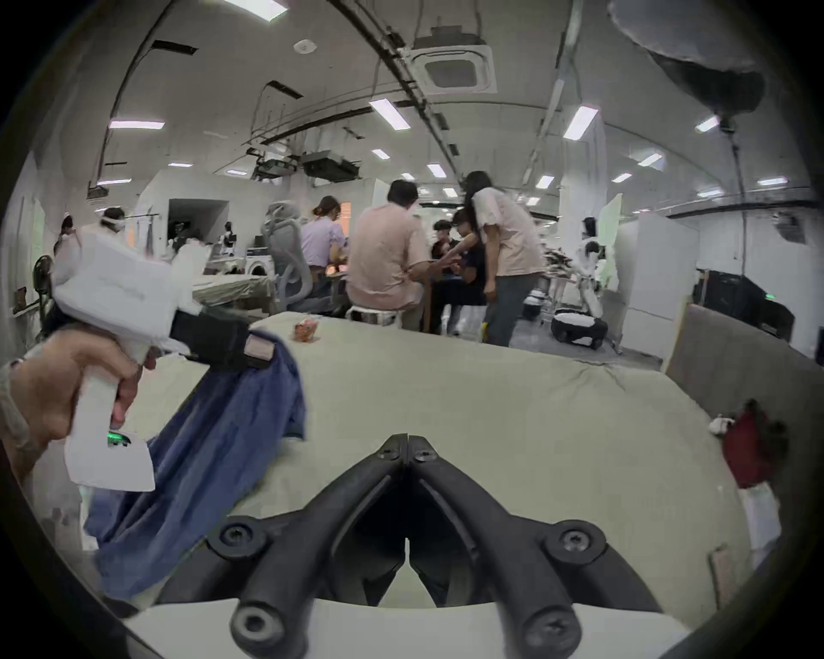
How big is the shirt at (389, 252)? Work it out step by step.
True span ≈ 66.3 cm
Edge pixels: (384, 309), (394, 203)
Apparent span = √((394 - 384)² + (309 - 203)²) = 106 px
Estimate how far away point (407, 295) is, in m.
1.51
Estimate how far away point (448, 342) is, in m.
0.99
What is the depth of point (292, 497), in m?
0.29
